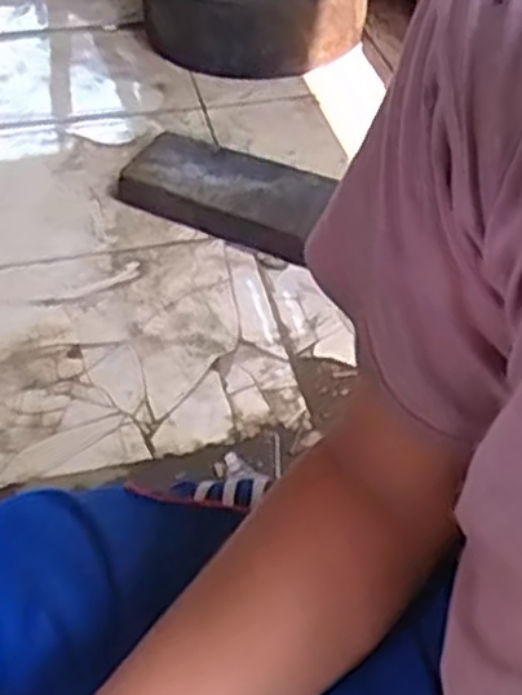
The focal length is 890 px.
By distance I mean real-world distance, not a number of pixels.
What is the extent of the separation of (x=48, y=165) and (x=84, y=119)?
0.614 feet

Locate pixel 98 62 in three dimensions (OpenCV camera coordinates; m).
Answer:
(-0.341, -0.598, 1.843)

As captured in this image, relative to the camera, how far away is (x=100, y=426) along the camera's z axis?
3.727 ft

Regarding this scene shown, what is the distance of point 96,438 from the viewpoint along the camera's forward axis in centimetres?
112.2

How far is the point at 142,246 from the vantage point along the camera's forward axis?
139.4 cm

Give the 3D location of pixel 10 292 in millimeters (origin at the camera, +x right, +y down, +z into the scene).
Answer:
(-362, -81, 1312)

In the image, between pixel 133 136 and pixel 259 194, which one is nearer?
pixel 259 194

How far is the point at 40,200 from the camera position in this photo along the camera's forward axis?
4.751ft

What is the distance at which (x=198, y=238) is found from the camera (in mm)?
1401

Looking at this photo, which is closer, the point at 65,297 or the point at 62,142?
the point at 65,297

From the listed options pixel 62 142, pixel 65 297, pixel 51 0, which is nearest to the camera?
pixel 65 297

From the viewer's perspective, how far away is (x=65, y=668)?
0.61 metres

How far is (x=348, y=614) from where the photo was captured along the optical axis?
19.95 inches

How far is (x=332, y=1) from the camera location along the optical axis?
1.69 meters

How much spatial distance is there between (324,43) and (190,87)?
0.920 ft

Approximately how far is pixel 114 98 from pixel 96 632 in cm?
136.1

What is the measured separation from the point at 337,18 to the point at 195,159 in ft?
1.69

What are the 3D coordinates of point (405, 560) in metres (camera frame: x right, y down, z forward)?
(0.080, 0.117, 0.507)

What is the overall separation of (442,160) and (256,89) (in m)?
1.48

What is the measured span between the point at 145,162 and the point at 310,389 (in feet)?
1.61

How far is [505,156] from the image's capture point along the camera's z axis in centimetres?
29.5

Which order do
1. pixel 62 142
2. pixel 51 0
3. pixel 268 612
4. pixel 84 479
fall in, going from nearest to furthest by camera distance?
pixel 268 612
pixel 84 479
pixel 62 142
pixel 51 0

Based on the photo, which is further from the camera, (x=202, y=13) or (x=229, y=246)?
(x=202, y=13)
